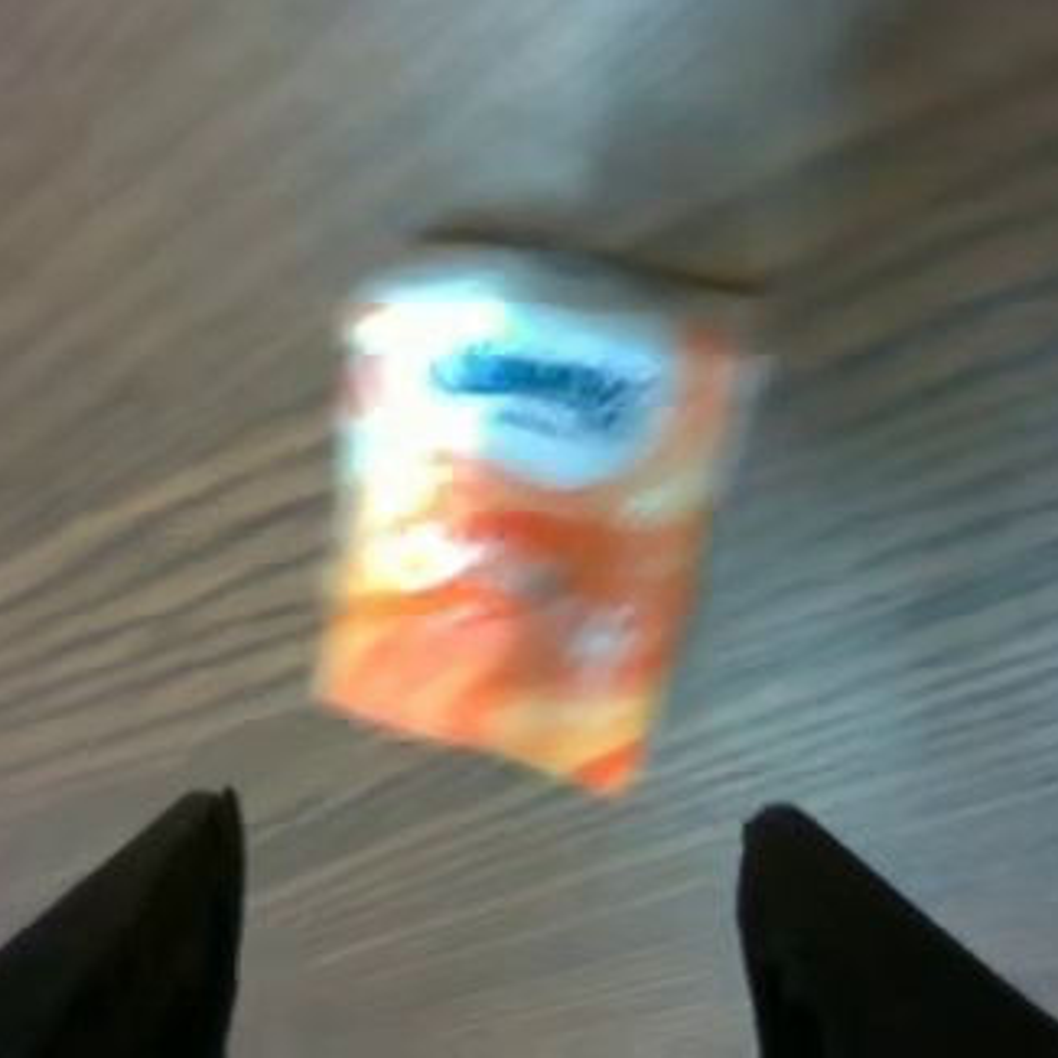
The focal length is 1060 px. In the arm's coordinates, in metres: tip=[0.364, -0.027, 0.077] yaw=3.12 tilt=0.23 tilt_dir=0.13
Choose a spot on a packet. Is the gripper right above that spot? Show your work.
Packet: at (529, 512)
Going straight down, the gripper lands at: (590, 550)
Gap right in the image ≈ -0.009 m
Gap up in the image ≈ 0.005 m
Image right, in the arm's axes = (cos(yaw), sin(yaw)) = (cos(3.12), sin(3.12)) = (-1.000, 0.022)
Image up, in the arm's axes = (-sin(yaw), cos(yaw)) = (-0.022, -1.000)
Move = gap right * image right + gap up * image up = -0.009 * (-1.000, 0.022) + 0.005 * (-0.022, -1.000) = (0.009, -0.005) m
Target = tip + move = (0.364, -0.027) + (0.009, -0.005) = (0.373, -0.032) m
Distance to move = sqrt(0.009^2 + (-0.005)^2) = 0.010 m
Lined up (within 0.02 m)? 0.010 < 0.02, so yes
